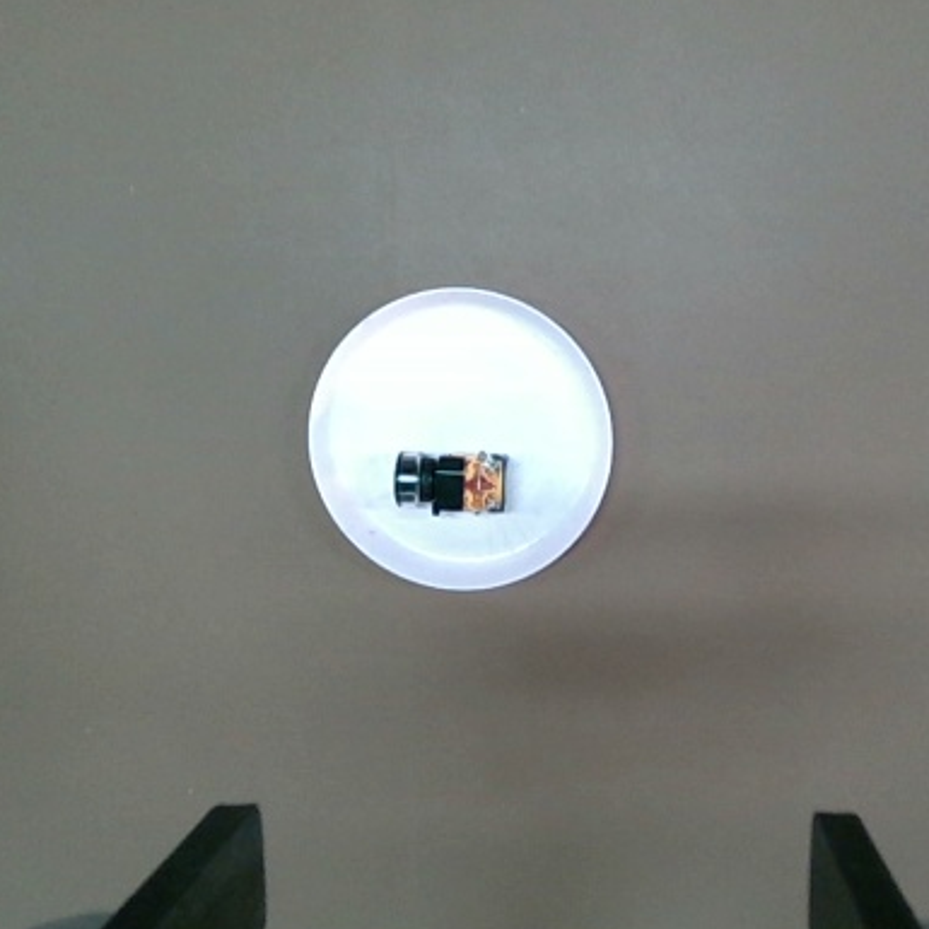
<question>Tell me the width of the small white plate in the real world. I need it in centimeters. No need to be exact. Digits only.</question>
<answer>18</answer>
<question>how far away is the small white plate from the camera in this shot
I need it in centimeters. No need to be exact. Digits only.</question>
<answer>58</answer>
